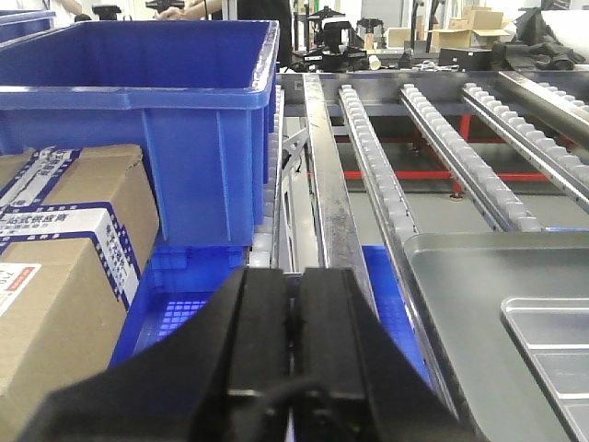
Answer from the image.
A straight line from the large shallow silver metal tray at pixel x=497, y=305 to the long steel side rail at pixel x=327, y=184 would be 10.1 in long.
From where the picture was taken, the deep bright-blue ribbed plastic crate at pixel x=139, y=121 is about 16.3 in away.
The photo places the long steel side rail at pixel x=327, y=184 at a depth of 23.4 in.
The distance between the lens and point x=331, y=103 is 44.0 in.
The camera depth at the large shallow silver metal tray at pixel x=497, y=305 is 16.1 in.
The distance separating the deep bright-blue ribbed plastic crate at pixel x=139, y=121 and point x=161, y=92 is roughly 1.8 in.
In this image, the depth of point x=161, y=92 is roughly 15.2 in.
